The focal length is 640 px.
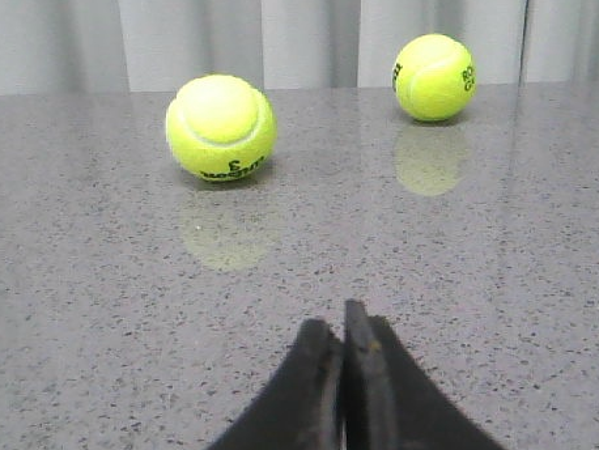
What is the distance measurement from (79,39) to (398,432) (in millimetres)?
666

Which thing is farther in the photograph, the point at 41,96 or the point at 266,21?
the point at 41,96

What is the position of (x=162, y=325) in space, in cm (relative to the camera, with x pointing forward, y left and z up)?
(28.3, 5.9, -4.3)

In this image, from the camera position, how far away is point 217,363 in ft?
0.841

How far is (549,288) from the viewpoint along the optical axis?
288mm

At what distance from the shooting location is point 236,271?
0.322 metres

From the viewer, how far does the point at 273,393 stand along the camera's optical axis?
0.093 metres

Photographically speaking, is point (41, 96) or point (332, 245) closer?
point (332, 245)

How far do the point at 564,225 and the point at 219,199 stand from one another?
20.7 centimetres

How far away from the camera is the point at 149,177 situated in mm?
452

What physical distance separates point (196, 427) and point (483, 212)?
215 millimetres

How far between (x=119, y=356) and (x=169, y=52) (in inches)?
17.85

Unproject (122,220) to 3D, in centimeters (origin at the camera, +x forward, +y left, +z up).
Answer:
(38.8, 10.4, 0.3)

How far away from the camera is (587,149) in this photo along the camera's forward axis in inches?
17.75

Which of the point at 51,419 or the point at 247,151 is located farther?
the point at 247,151

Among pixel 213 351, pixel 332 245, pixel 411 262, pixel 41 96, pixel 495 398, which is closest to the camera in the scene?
pixel 495 398

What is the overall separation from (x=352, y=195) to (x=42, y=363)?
0.674ft

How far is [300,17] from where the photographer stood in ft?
2.062

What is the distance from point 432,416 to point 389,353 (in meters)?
0.020

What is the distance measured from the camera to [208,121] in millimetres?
400

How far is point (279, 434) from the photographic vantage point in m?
0.079

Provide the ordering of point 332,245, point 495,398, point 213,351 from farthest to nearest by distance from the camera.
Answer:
point 332,245
point 213,351
point 495,398

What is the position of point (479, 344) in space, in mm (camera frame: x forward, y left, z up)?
(254, -72, -48)
